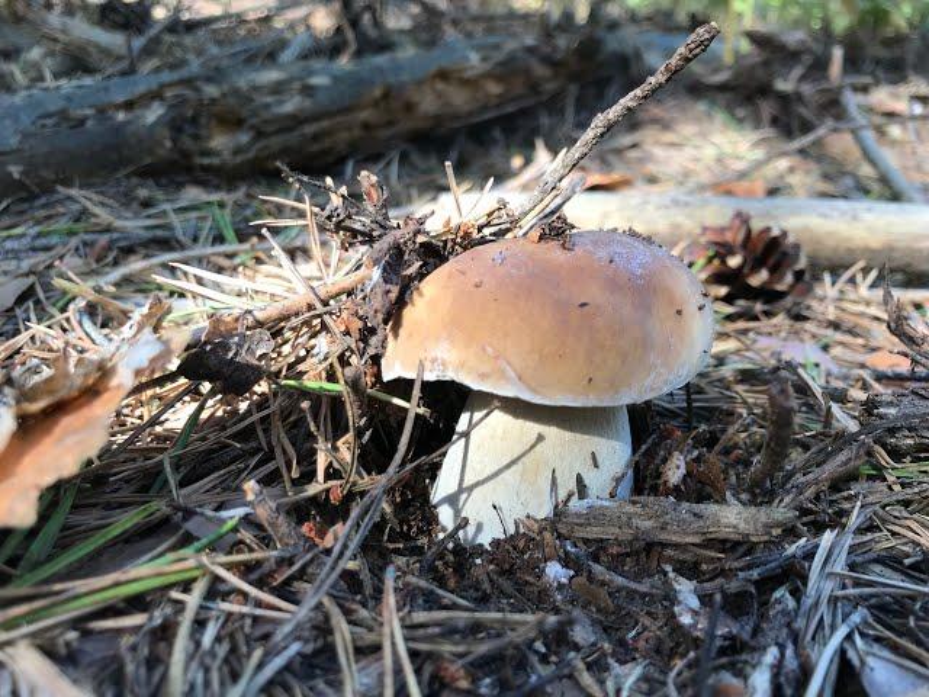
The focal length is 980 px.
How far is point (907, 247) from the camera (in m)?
0.430
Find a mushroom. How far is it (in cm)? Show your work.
Pixel: (547, 365)
Opposite edges: (434, 504), (658, 246)
Apparent size = sqrt((658 - 434)^2 + (504 - 246)^2) = 342 px
Actual size: about 8.6 cm
Distance from the camera = focal length * actual size / apparent size = 980 * 8.6 / 342 = 24.6 cm
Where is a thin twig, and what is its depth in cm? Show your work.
Pixel: (619, 115)
Opposite edges: (517, 214), (714, 23)
Apparent size = sqrt((714 - 517)^2 + (214 - 23)^2) = 274 px
Actual size: about 7.4 cm
Distance from the camera = focal length * actual size / apparent size = 980 * 7.4 / 274 = 26.5 cm
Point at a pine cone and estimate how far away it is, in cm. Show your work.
Pixel: (748, 263)
Opposite edges: (684, 247), (810, 285)
Apparent size = sqrt((810 - 684)^2 + (285 - 247)^2) = 132 px
Actual size: about 5.6 cm
Distance from the camera = focal length * actual size / apparent size = 980 * 5.6 / 132 = 41.6 cm
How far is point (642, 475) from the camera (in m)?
0.283
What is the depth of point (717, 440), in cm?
31.1
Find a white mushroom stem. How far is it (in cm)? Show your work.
Pixel: (529, 462)
Opposite edges: (433, 490), (629, 433)
Apparent size = sqrt((629 - 433)^2 + (490 - 433)^2) = 204 px
Actual size: about 5.5 cm
Distance from the camera = focal length * actual size / apparent size = 980 * 5.5 / 204 = 26.4 cm
